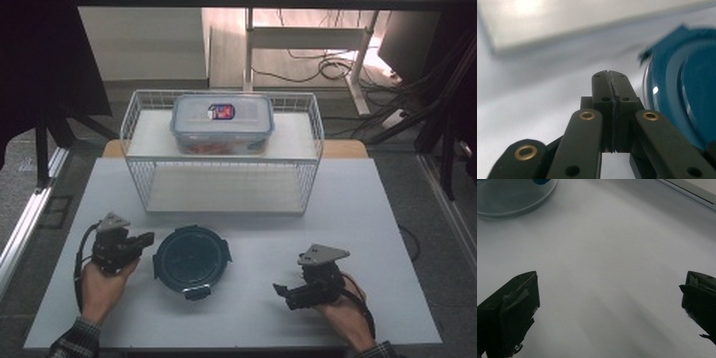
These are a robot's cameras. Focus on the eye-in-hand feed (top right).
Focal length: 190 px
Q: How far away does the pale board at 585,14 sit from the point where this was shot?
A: It's about 217mm away.
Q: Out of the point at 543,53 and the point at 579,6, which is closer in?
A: The point at 543,53 is closest.
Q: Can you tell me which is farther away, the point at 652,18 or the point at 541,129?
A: The more distant is the point at 652,18.
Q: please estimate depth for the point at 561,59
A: About 192mm.
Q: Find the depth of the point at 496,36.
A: Around 176mm.
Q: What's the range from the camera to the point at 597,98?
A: Approximately 89mm.
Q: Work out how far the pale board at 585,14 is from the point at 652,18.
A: Straight line: 102mm.
